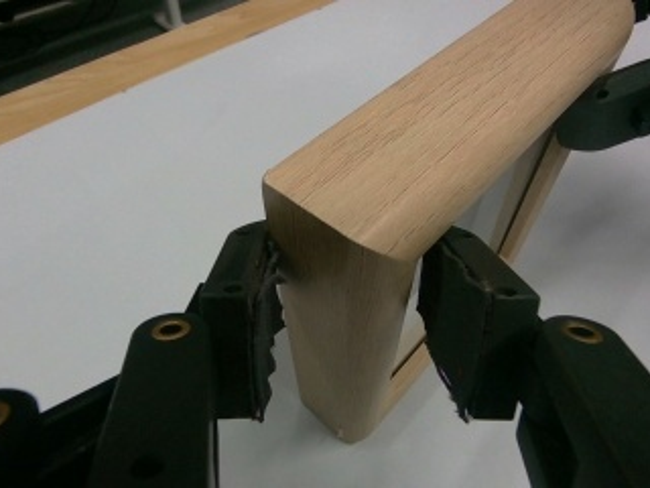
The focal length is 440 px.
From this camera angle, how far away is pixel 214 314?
72 millimetres

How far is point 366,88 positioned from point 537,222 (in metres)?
0.16

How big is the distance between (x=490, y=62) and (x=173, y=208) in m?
0.19

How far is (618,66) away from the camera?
13.93 inches

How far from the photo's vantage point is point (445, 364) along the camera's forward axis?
0.09 meters

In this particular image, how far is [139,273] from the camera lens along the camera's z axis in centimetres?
21.5

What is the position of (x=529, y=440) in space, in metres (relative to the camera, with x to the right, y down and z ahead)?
(0.033, 0.031, 0.071)

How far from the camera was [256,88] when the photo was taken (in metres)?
0.32

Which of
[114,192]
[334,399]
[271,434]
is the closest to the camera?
[334,399]

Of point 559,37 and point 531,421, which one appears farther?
point 559,37

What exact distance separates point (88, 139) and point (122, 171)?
0.04 metres

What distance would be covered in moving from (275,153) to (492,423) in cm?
18.9

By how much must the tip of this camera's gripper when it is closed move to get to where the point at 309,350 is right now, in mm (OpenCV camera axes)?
(-10, 23, 12)

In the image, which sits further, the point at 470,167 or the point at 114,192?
the point at 114,192

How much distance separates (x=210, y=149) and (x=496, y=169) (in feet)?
0.71

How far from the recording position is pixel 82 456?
6.2cm

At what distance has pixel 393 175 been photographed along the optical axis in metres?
0.08

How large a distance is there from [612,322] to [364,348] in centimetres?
16.3

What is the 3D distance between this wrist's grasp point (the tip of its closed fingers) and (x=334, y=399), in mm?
48

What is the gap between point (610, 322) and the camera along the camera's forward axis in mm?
206

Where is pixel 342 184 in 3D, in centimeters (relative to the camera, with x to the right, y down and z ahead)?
(0.3, -1.1, 8.3)

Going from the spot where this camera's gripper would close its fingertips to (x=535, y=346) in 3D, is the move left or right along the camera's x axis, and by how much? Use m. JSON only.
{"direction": "right", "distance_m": 0.028}

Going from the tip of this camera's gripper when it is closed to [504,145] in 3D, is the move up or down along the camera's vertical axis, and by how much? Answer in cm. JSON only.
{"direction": "up", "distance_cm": 2.8}

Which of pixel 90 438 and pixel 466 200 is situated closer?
pixel 90 438

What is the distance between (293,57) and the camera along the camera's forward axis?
1.149ft

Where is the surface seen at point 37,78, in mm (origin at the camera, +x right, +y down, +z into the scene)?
(-968, -557, 1437)

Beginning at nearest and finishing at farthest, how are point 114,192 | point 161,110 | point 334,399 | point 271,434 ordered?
1. point 334,399
2. point 271,434
3. point 114,192
4. point 161,110
